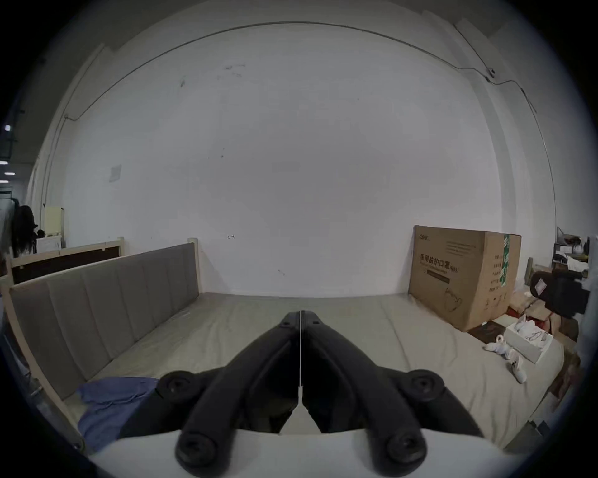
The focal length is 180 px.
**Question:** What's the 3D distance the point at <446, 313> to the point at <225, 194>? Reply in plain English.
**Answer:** Straight-line distance, the point at <446, 313> to the point at <225, 194>: 152.2 centimetres.

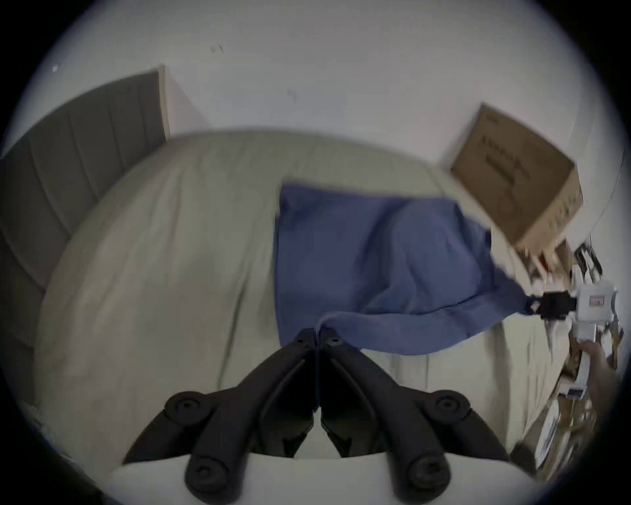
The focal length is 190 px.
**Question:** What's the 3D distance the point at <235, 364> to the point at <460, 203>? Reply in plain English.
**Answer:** Straight-line distance, the point at <235, 364> to the point at <460, 203>: 78.4 centimetres.

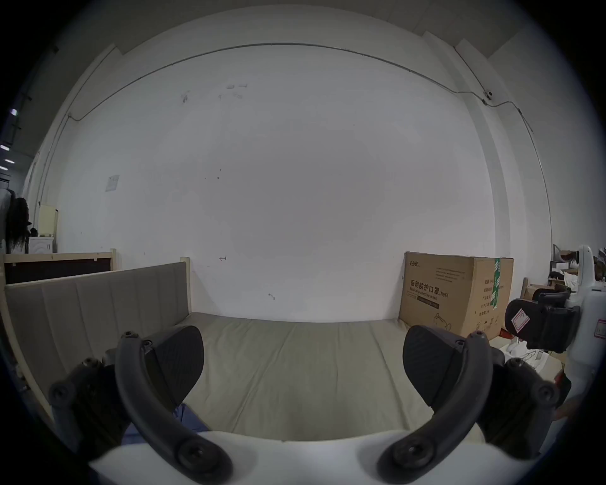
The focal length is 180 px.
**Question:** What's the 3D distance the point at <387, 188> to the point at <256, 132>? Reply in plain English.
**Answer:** Straight-line distance, the point at <387, 188> to the point at <256, 132>: 103.6 centimetres.

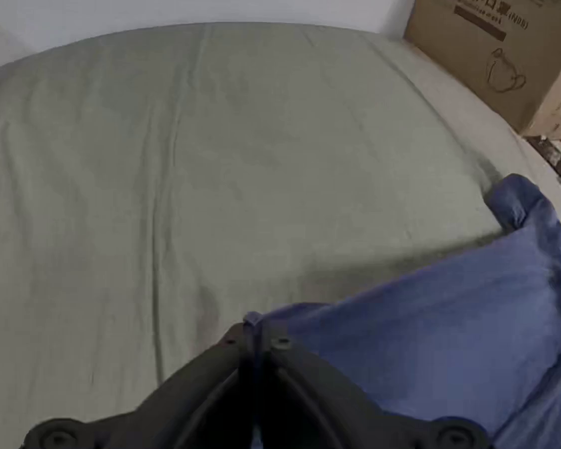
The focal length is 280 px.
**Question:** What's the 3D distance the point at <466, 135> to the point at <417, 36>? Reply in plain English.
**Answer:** Straight-line distance, the point at <466, 135> to the point at <417, 36>: 64.7 centimetres.

